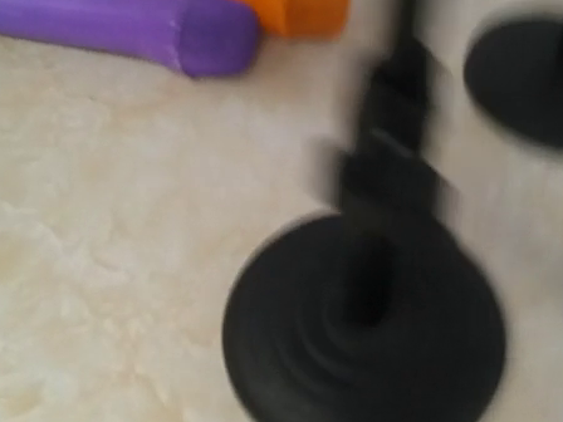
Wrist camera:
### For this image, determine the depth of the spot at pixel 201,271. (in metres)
0.280 metres

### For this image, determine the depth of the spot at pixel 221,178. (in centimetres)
30.9 centimetres

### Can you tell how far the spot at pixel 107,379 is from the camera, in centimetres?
25.3 centimetres

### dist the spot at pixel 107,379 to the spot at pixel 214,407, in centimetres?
4.6 centimetres

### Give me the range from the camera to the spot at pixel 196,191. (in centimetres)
30.5 centimetres

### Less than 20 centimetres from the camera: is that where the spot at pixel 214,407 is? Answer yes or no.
No

